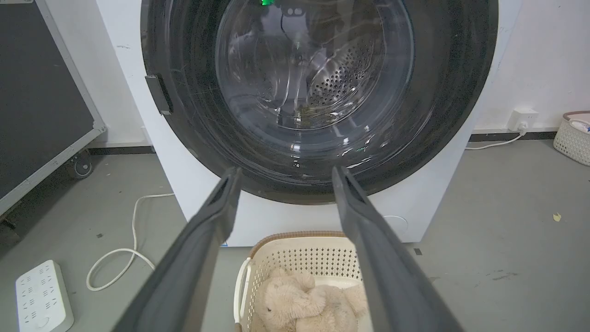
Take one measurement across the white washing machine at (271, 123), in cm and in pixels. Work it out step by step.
True span ≈ 59.7 cm
Edges: (144, 123), (474, 123)
Apparent span = 474 − 144 = 330 px
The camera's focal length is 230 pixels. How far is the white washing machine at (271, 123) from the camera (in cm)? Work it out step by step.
Distance from the camera = focal length × true span ÷ apparent span = 230 × 59.7 ÷ 330 = 41.6 cm
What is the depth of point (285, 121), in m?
0.438
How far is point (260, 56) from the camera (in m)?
0.372
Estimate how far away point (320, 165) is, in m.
0.426
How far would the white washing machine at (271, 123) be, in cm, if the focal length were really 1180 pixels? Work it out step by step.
Distance from the camera = focal length × true span ÷ apparent span = 1180 × 59.7 ÷ 330 = 213.5 cm
